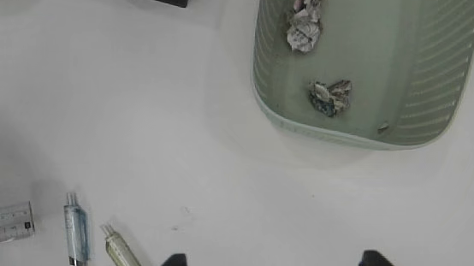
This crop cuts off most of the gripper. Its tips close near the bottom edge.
Along the gripper's pointing direction, would the ruler at <15, 222> lie beyond a 34cm advance? No.
Along the gripper's pointing direction, would the olive pen at <129, 261> lie beyond a 10cm advance? Yes.
Along the gripper's pointing direction, would the blue pen at <78, 261> lie beyond a 9cm advance? Yes.
Along the gripper's pointing direction, would the basket at <445, 82> lie beyond a 10cm advance? Yes.
Which direction, left or right, aligns the end effector with the ruler at <15, 222>? Left, that's it.
For a straight-on approach to the basket at <445, 82>, what lateral and vertical repositioning does the gripper need first? Measure in cm. No need to be exact. Correction is 14cm to the right and 0cm up.
Sideways, where's the blue pen at <78, 261> compared to the fingertips? Measure in cm. No need to be exact. 16cm to the left.
